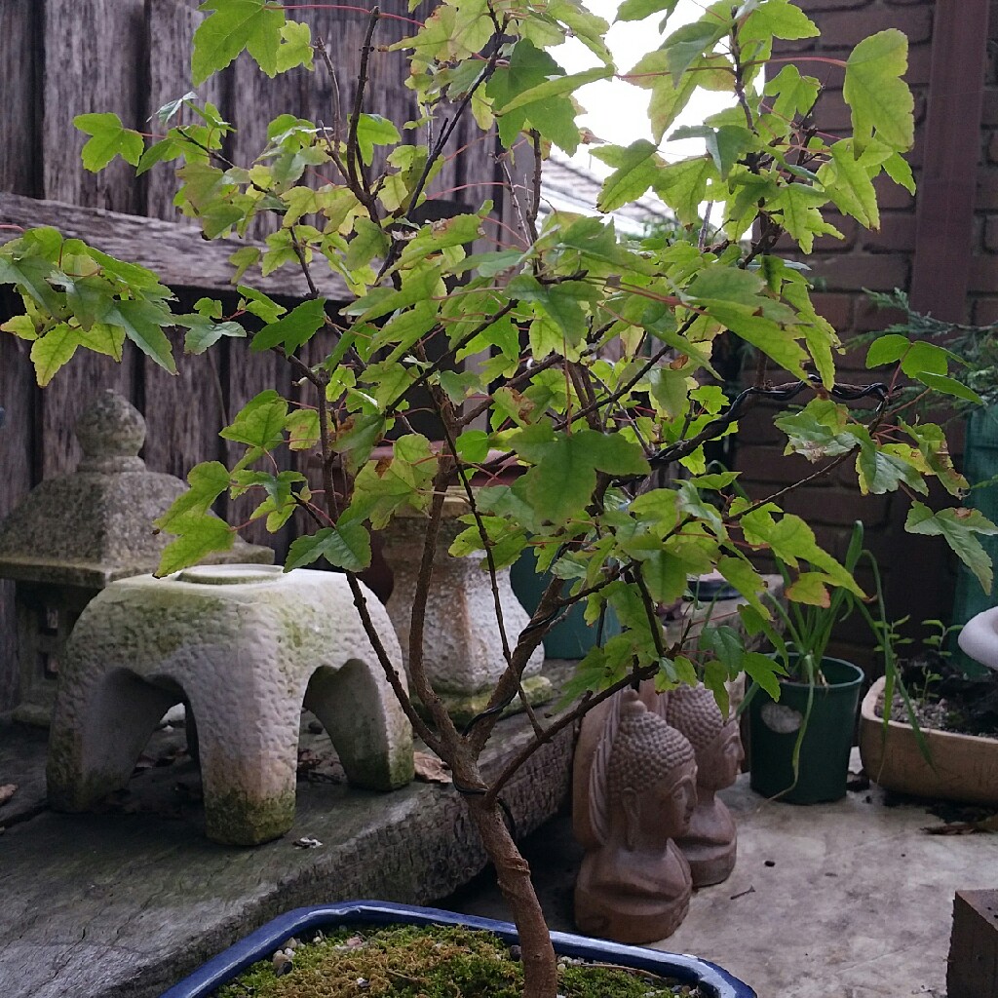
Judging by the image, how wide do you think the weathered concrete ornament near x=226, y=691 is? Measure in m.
0.28 meters

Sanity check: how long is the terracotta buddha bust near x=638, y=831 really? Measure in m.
0.21 meters

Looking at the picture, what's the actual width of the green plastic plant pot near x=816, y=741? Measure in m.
0.13 meters

